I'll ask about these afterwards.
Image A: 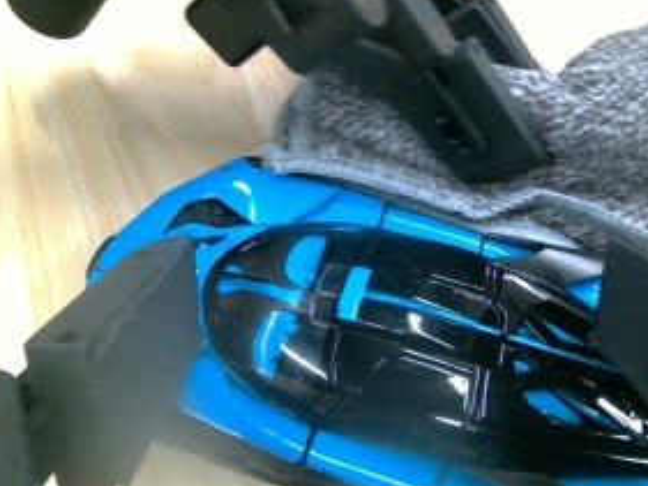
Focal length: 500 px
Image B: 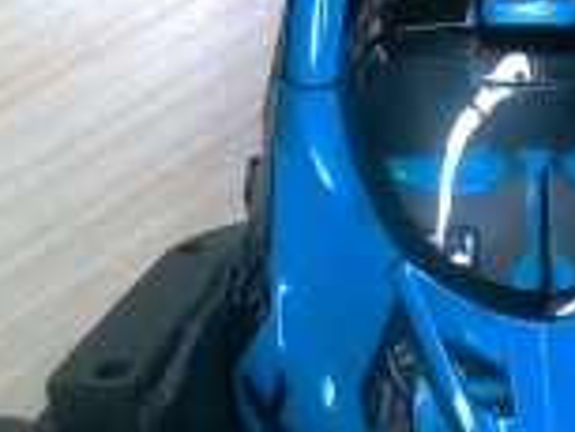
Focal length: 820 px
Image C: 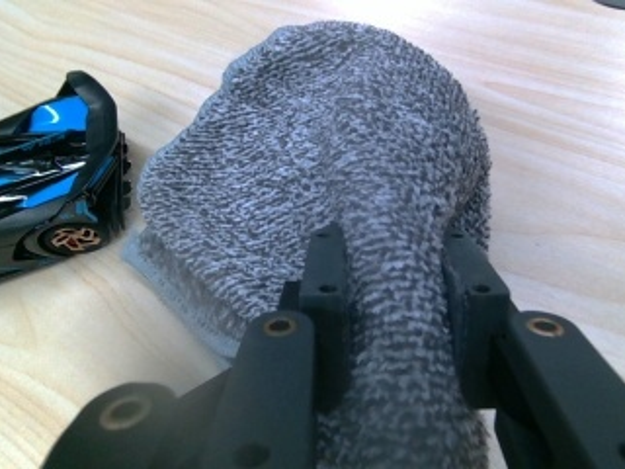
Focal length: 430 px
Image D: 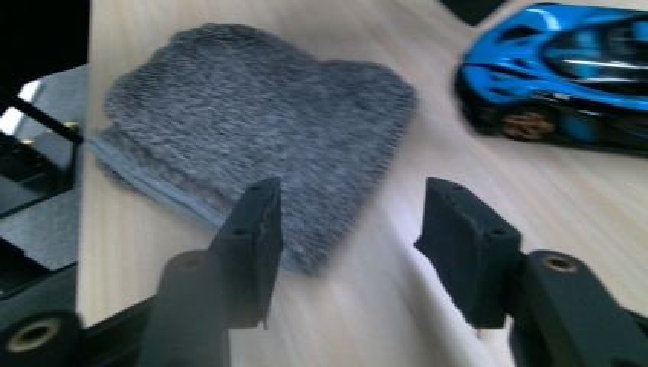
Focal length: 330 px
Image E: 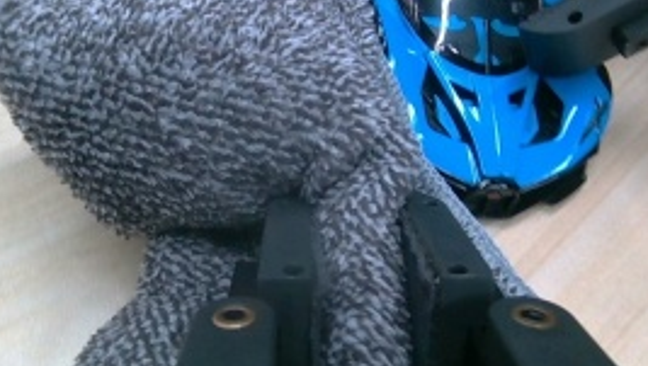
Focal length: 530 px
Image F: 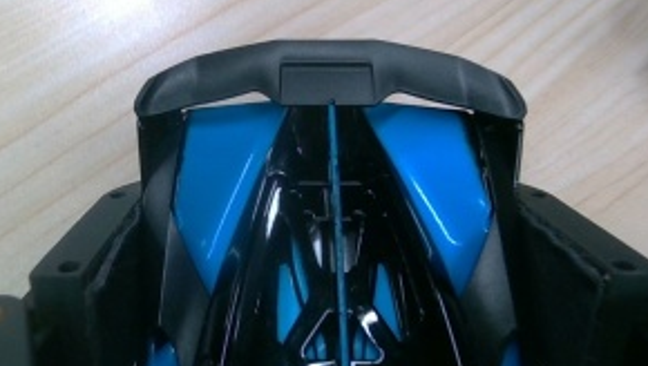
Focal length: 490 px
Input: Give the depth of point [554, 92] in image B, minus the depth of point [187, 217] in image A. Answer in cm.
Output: -4.6 centimeters
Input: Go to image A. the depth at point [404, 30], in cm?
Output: 9.5 centimeters
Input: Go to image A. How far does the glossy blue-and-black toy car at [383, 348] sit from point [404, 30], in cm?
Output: 6.1 centimeters
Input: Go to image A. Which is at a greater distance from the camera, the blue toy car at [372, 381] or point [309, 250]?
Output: point [309, 250]
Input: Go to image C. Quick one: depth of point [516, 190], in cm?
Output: 15.7 centimeters
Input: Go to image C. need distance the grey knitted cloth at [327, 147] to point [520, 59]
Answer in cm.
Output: 12.1 centimeters
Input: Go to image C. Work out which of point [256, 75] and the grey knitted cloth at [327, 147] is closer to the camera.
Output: the grey knitted cloth at [327, 147]
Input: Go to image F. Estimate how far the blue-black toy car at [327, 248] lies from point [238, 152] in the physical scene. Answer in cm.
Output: 2.1 centimeters
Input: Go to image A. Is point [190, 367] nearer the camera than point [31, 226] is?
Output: yes
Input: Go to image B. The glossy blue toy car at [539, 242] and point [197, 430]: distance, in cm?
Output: 3.5 centimeters
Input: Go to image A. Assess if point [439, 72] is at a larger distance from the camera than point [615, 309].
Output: yes
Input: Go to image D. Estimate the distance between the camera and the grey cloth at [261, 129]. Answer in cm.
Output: 17.2 centimeters
